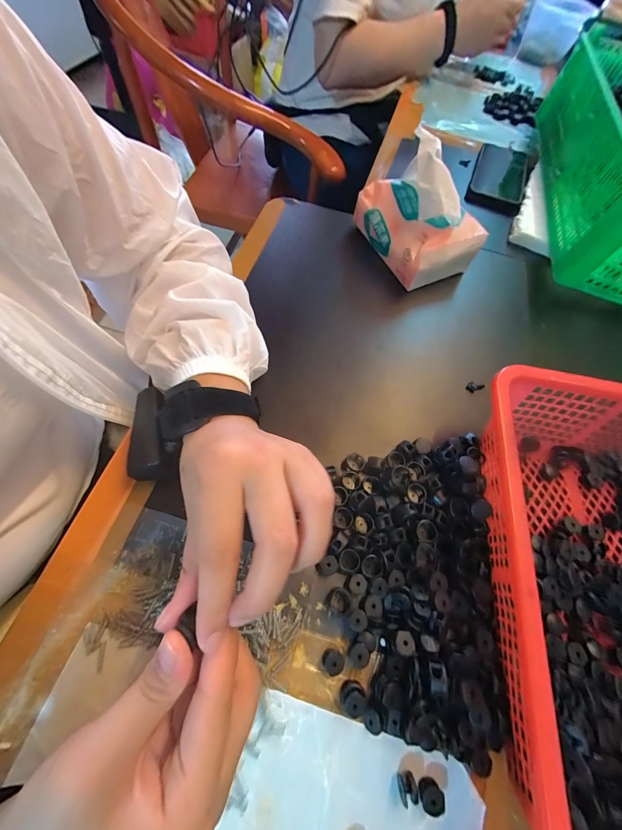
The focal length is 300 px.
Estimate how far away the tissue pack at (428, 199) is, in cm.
35.0
